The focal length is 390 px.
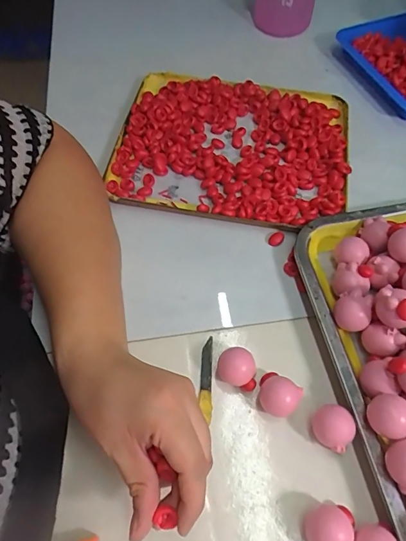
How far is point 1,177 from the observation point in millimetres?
292

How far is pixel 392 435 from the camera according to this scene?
266mm

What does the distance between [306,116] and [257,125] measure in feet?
0.19

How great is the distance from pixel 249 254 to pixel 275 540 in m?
0.23

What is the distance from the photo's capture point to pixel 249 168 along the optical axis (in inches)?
16.29

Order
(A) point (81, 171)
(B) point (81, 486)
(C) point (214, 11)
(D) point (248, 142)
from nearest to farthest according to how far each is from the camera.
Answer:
(B) point (81, 486) < (A) point (81, 171) < (D) point (248, 142) < (C) point (214, 11)

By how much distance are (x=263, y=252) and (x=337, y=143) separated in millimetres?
154

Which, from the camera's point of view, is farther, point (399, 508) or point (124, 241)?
point (124, 241)

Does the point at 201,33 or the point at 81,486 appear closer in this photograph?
the point at 81,486

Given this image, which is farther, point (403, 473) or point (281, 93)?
point (281, 93)

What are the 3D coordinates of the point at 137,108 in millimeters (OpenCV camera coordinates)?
(-76, -188, 457)

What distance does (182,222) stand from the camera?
393mm

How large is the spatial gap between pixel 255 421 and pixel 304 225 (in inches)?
7.18

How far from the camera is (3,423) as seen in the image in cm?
23.9

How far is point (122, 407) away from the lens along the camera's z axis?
0.741ft

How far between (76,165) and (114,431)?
9.13 inches

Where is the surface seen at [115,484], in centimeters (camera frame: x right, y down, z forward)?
(-6.2, 15.3, 28.0)

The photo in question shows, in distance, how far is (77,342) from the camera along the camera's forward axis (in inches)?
10.28

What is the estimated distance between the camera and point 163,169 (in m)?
0.42

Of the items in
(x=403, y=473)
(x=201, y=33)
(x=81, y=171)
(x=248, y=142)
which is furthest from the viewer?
(x=201, y=33)

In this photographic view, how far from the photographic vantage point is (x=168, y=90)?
48.0 centimetres

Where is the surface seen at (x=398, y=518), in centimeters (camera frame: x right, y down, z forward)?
(12.6, 16.0, 25.4)

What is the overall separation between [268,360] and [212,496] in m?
0.11
